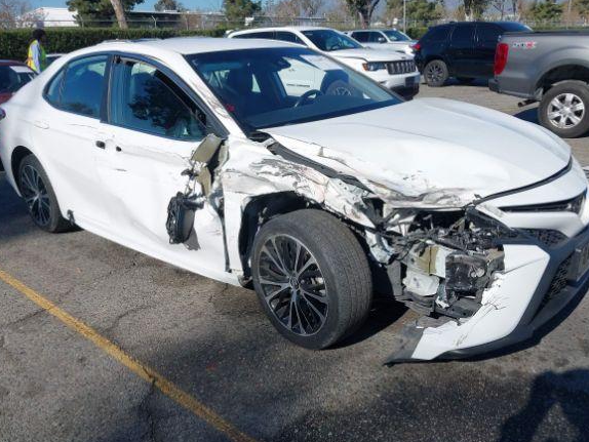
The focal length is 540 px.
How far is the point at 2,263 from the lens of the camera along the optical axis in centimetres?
457

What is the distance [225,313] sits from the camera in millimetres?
3520

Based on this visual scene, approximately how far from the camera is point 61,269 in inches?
172

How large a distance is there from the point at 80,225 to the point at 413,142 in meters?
2.88

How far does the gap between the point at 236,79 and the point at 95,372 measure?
2.01 metres

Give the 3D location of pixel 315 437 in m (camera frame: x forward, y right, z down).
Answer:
(2.44, 0.09, 0.97)

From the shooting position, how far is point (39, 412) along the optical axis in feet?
8.92

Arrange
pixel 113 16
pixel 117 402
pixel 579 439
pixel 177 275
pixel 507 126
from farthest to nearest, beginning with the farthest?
1. pixel 113 16
2. pixel 177 275
3. pixel 507 126
4. pixel 117 402
5. pixel 579 439

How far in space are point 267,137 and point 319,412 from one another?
1503 mm

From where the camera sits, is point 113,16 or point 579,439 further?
point 113,16

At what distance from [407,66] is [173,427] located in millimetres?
10328

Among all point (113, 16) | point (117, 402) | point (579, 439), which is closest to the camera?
point (579, 439)

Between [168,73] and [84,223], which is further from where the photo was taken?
[84,223]

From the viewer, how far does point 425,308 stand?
2.77m

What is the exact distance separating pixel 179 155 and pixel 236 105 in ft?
1.56

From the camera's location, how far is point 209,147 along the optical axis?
10.3 feet

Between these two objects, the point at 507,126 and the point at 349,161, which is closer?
the point at 349,161

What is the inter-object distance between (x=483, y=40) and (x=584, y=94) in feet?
23.0

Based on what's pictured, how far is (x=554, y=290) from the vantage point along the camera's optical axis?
2619 millimetres

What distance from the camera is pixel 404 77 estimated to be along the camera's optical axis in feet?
36.6

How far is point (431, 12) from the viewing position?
49991mm

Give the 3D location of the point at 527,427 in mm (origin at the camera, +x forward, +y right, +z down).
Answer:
(2421, 1044, 923)

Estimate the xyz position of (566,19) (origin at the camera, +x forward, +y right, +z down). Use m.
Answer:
(50.00, 25.30, -18.68)
